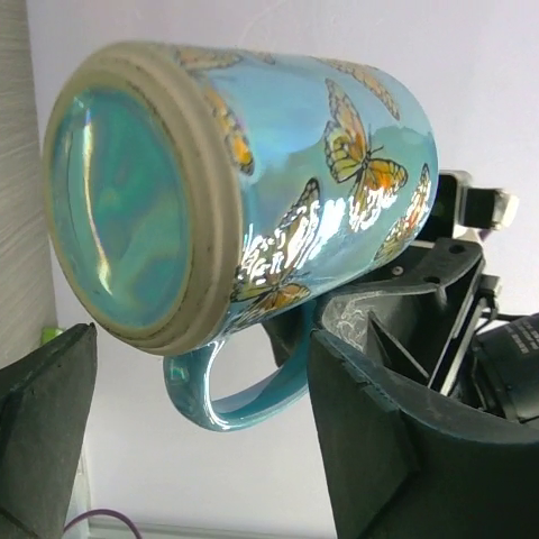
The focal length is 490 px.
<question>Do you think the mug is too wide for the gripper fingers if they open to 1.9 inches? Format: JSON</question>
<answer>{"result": true}</answer>
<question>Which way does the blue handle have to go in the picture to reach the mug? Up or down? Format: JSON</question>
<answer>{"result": "up"}</answer>
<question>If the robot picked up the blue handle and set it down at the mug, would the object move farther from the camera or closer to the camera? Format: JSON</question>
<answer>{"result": "closer"}</answer>
